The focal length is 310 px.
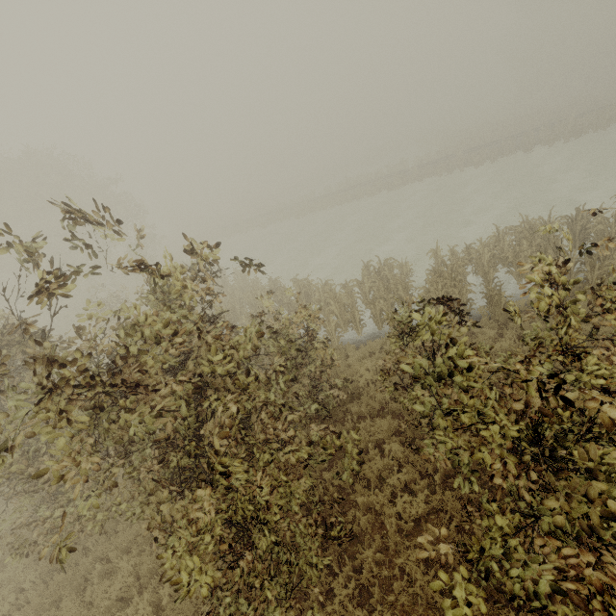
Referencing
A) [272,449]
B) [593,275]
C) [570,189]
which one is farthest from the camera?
[570,189]

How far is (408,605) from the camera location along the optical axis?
5.27 m

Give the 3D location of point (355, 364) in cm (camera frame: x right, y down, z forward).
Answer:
(159, 188, 1029)

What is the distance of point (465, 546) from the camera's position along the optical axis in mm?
4828

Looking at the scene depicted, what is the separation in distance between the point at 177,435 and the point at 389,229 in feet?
76.4

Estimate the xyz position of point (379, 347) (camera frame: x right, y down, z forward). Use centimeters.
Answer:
(263, 147, 1130)

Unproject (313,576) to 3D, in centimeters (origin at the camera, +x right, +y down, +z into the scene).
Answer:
(8, 394, 452)

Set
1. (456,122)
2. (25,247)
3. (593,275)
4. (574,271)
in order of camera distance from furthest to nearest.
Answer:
(456,122), (574,271), (593,275), (25,247)

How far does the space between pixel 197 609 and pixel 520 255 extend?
14107mm

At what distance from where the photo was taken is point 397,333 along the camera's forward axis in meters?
5.14

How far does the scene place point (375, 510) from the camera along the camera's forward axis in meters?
6.73

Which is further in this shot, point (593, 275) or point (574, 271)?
point (574, 271)

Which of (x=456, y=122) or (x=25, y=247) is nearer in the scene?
(x=25, y=247)

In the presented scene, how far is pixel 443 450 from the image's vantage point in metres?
3.21

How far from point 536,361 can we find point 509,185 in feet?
85.6

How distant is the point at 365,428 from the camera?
26.9ft

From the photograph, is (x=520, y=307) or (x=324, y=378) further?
(x=520, y=307)

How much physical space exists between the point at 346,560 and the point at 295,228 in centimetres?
3446

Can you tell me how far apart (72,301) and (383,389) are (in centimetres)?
3347

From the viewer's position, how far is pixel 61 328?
2570 cm

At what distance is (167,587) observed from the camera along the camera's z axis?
6344 mm

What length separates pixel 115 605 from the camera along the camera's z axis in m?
6.80
